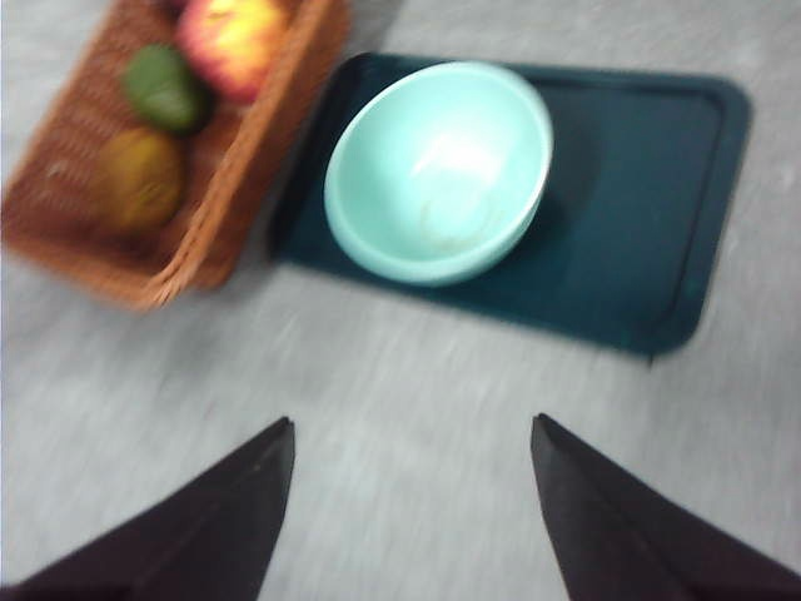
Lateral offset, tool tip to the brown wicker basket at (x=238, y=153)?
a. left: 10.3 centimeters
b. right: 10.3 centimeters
a

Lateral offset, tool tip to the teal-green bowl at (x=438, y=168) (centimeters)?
right: 1.7 centimeters

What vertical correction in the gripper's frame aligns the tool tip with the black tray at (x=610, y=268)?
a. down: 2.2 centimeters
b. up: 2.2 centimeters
a

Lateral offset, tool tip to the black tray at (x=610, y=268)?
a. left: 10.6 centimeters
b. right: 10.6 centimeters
b

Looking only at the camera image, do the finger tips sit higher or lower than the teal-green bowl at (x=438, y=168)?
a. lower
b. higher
a

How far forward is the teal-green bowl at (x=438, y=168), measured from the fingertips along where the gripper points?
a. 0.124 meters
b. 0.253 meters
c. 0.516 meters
b

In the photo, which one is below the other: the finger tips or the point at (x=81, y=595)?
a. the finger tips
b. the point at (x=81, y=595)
b

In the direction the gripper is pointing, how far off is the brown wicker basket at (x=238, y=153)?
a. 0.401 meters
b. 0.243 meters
b

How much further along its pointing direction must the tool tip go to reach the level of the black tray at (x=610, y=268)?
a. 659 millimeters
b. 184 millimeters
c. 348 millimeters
b

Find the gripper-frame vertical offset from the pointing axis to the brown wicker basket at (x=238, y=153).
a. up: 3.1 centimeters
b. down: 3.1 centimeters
a

